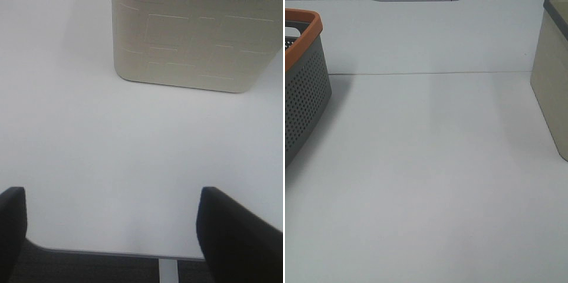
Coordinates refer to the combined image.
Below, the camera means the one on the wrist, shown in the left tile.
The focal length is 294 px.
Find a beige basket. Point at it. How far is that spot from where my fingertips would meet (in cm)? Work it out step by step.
Where the fingertips would meet: at (112, 208), depth ≈ 12.0 cm
Beige basket: at (200, 48), depth ≈ 31.1 cm
Forward = object depth − fingertip depth = 31.1 − 12.0 = 19.1 cm
Right of the fingertips ≈ 9.3 cm
Down from the fingertips ≈ -11.8 cm
Straight-line distance = √(forward² + right² + down²) = √(19.1² + 9.3² + (-11.8)²) = 24.3 cm
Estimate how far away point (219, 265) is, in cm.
10.0
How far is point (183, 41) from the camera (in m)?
0.305
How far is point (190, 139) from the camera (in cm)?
33.0
